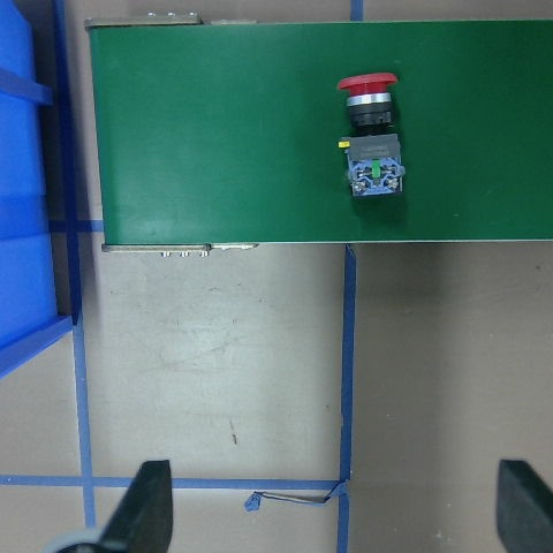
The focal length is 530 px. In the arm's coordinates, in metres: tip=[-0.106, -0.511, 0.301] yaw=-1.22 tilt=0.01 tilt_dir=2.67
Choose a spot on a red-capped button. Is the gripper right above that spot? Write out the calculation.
Red-capped button: pixel (372, 83)
Going straight down, the gripper lands at: (318, 301)
Error right in the picture ≈ 0.037 m
Error up in the picture ≈ 0.163 m
Picture right, in the arm's axes = (cos(yaw), sin(yaw)) = (cos(-1.22), sin(-1.22)) = (0.344, -0.939)
Picture up, in the arm's axes = (-sin(yaw), cos(yaw)) = (0.939, 0.344)
Move = error right × picture right + error up × picture up = 0.037 × (0.344, -0.939) + 0.163 × (0.939, 0.344) = (0.166, 0.021) m
Target = tip + move = (-0.106, -0.511) + (0.166, 0.021) = (0.060, -0.490) m
Length of the move = √(0.166² + 0.021²) = 0.167 m
Lined up (within 0.02 m)? 0.167 ≥ 0.02, so no
